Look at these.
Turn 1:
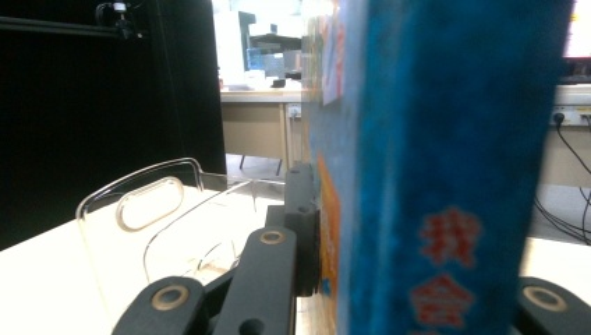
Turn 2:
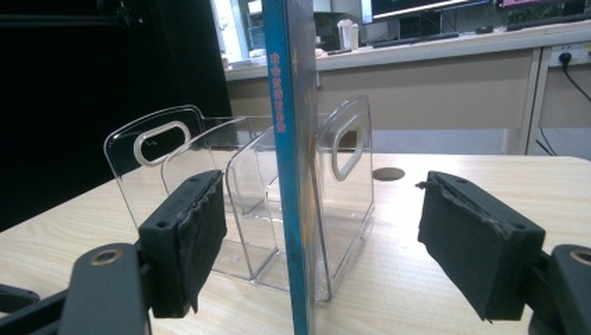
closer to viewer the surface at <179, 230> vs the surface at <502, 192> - The surface at <179, 230>.
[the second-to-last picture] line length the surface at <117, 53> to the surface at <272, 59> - 2.54 m.
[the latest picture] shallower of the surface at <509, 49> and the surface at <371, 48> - The surface at <509, 49>.
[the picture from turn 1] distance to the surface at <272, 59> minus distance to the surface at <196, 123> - 2.16 m.
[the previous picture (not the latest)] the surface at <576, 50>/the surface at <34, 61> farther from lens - The surface at <576, 50>.
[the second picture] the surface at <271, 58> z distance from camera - 0.10 m.
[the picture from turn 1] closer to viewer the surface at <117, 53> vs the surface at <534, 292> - The surface at <534, 292>.
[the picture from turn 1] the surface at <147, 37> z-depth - 1.41 m.
